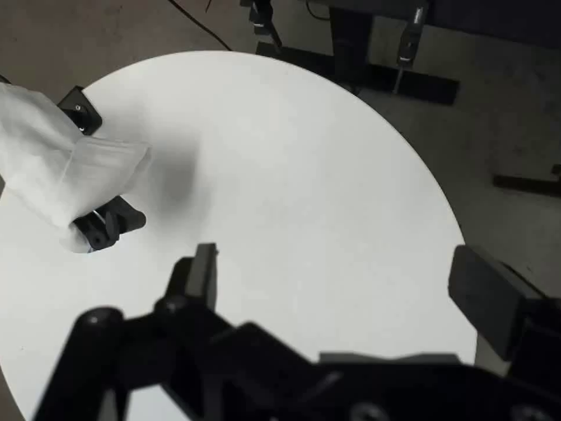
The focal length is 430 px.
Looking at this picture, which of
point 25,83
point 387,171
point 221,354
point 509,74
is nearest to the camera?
point 221,354

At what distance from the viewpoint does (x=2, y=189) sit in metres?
1.71

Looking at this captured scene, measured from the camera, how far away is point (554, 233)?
1389 millimetres

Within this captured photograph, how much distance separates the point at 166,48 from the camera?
61.16 inches

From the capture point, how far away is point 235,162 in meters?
0.74

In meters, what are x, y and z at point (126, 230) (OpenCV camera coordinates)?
(-0.193, 0.025, 0.525)

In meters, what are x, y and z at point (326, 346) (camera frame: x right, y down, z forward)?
(0.077, 0.230, 0.732)

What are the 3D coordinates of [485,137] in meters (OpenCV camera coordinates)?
(0.642, -0.231, 1.400)

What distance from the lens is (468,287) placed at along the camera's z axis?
152mm

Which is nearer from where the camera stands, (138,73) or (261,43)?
(138,73)

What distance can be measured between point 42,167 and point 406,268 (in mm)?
546

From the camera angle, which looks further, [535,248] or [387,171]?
[535,248]

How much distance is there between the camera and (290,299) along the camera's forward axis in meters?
0.74

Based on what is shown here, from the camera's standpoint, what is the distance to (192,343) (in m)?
0.10

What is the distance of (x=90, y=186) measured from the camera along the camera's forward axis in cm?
51.1

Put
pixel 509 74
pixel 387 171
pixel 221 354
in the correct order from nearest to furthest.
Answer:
pixel 221 354, pixel 387 171, pixel 509 74

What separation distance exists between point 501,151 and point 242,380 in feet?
4.92

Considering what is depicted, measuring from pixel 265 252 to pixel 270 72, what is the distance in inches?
12.00

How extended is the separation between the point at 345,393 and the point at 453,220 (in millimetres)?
655

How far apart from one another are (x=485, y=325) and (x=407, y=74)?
1.39m

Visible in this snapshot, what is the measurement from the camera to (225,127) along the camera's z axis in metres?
0.74

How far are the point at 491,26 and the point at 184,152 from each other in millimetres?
582
